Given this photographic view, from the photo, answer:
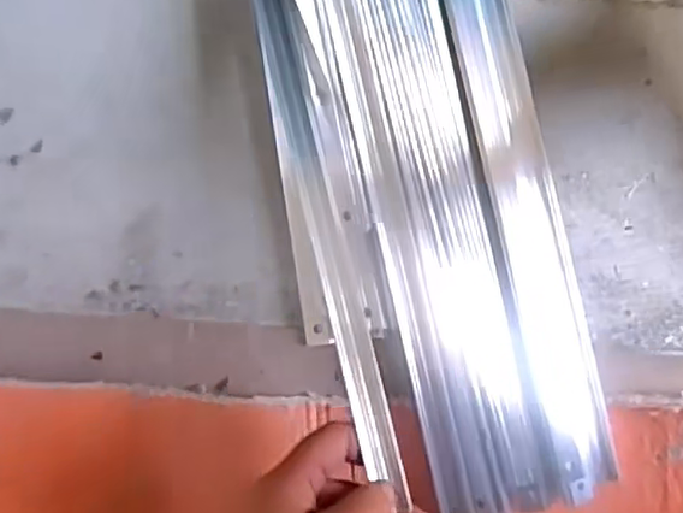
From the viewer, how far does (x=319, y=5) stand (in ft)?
1.405

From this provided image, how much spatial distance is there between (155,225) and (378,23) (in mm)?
187

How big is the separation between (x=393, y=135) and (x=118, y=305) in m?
0.203

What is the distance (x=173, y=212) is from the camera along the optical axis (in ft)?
1.598

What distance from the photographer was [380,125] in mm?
433

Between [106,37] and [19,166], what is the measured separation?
0.314 feet

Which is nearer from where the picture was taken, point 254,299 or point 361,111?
point 361,111

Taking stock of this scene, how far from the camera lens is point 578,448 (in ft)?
1.472

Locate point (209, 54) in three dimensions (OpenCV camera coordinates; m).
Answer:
(-0.080, -0.125, 0.477)

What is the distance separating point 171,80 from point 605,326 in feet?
1.020

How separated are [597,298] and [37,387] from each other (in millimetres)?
338

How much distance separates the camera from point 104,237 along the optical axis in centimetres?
49.2

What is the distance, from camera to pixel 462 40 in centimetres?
43.3

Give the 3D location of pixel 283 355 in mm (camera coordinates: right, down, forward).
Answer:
(-35, 61, 482)

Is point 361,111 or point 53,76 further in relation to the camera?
point 53,76

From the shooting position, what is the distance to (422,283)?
44.4 centimetres

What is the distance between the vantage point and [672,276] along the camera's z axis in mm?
466

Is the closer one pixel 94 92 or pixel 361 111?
pixel 361 111

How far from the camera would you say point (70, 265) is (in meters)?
0.496

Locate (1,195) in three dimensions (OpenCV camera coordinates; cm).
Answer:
(-20.8, -3.8, 49.6)

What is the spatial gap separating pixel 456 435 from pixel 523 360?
2.40 inches
